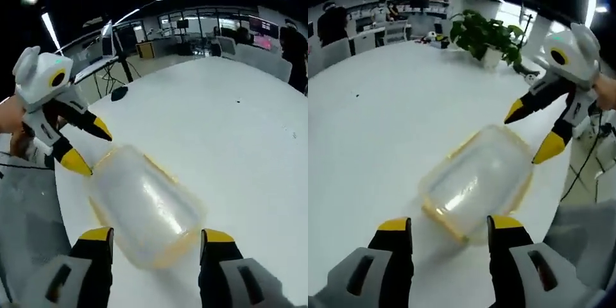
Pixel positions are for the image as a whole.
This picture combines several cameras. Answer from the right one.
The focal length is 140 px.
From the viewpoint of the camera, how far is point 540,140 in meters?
0.36

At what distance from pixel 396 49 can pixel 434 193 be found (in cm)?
83.8

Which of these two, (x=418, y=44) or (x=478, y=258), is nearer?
(x=478, y=258)

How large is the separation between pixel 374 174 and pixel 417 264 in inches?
6.50

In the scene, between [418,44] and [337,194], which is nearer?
[337,194]

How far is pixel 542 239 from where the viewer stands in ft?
0.67

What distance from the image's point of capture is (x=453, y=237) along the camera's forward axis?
18.1 cm

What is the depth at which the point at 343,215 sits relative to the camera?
0.472ft

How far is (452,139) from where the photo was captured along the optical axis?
27.8 cm

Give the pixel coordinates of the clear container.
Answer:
(475, 183)

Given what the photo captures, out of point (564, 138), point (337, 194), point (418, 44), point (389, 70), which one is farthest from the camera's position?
point (418, 44)

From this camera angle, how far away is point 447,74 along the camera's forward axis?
0.43 m

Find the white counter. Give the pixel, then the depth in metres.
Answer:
[363,141], 0.225 metres

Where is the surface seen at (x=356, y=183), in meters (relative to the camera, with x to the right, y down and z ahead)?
(-0.181, 0.052, 0.180)

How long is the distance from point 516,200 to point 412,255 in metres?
0.20

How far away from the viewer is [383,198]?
184mm

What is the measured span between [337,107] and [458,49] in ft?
2.52

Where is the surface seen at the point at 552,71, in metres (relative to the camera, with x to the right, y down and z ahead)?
(0.149, -0.131, 0.153)

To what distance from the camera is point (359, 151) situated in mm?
212
